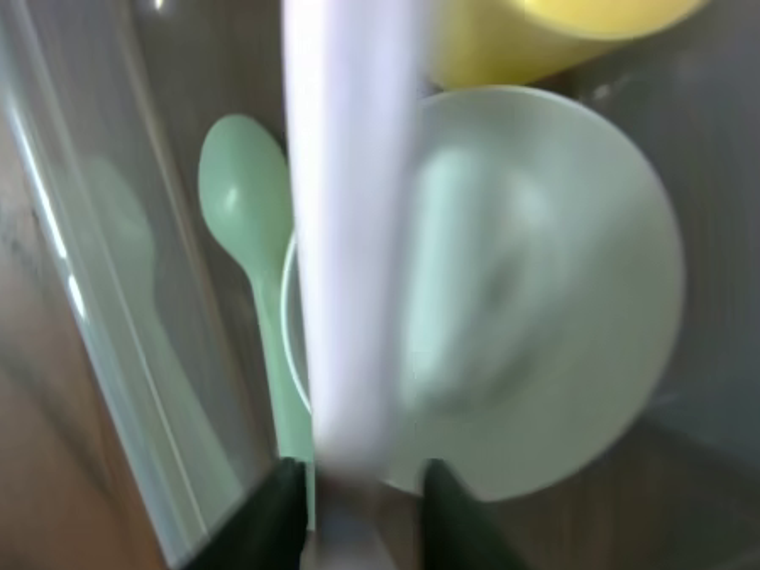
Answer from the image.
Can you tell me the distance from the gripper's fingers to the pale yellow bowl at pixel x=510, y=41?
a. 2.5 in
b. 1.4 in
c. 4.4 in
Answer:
c
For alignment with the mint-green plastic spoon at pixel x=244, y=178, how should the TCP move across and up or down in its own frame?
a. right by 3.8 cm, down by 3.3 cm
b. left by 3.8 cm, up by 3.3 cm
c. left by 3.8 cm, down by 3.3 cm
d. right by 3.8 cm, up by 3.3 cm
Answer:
b
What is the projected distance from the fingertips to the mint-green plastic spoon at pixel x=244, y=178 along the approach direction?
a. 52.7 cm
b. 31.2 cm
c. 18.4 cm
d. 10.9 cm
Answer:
d
